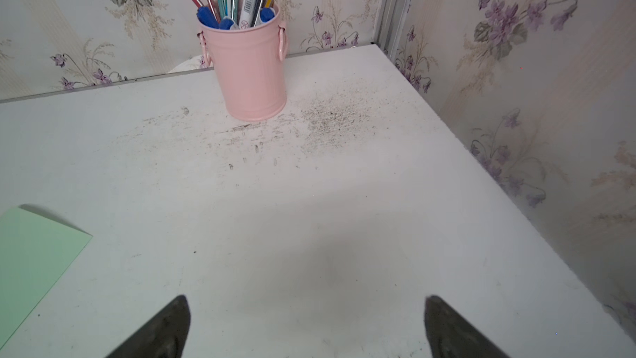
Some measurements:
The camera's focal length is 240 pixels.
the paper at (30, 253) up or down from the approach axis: Down
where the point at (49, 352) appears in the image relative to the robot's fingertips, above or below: Below
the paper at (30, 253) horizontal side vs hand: Left
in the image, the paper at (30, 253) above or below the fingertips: Above
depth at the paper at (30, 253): 232 mm
